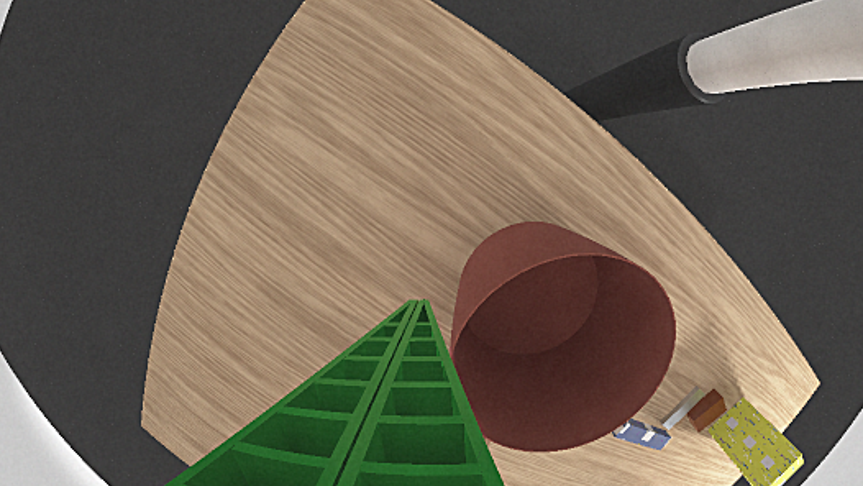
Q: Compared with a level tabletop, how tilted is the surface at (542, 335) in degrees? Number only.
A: 0
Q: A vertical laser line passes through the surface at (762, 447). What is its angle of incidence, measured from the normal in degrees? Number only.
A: 90
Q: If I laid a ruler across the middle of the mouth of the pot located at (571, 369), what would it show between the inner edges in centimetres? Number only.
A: 18.1
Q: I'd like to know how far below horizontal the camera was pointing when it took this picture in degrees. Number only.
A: 75
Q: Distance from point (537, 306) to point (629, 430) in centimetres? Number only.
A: 26.7
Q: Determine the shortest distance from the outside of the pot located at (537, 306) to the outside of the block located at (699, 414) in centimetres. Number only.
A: 28.8
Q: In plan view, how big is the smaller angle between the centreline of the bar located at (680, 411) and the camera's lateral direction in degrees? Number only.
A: 50
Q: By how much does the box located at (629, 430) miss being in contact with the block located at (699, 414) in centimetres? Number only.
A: 4.3
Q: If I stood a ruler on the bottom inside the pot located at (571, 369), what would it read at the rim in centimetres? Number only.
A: 15.3
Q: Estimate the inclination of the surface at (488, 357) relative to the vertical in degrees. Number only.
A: 5
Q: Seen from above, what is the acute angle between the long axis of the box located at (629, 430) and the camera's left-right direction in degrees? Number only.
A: 30
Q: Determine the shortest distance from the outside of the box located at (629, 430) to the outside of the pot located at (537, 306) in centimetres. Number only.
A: 18.3
